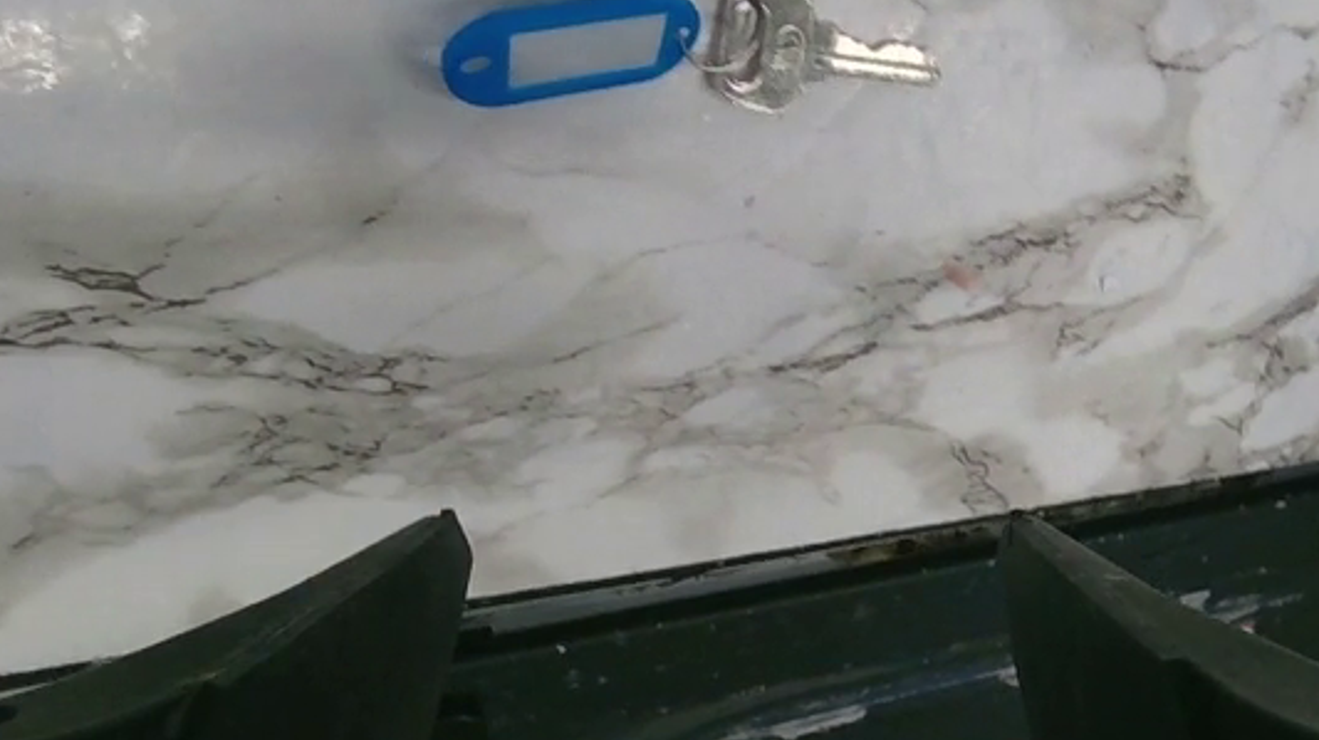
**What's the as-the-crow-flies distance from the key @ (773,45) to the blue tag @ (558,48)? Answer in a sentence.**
Taking depth into account, the key @ (773,45) and the blue tag @ (558,48) are 4.5 centimetres apart.

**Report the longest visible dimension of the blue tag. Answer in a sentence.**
In real life, the blue tag is about 4.9 centimetres long.

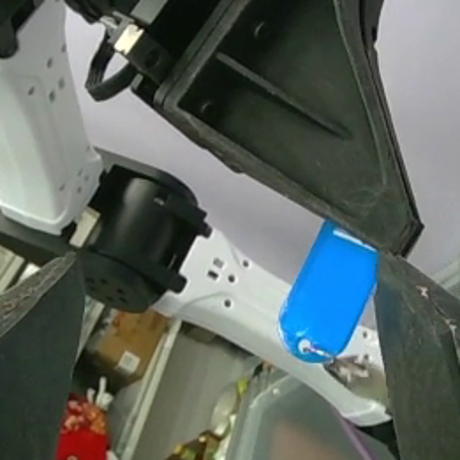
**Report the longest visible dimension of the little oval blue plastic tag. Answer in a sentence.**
In real life, the little oval blue plastic tag is about 3.7 centimetres long.

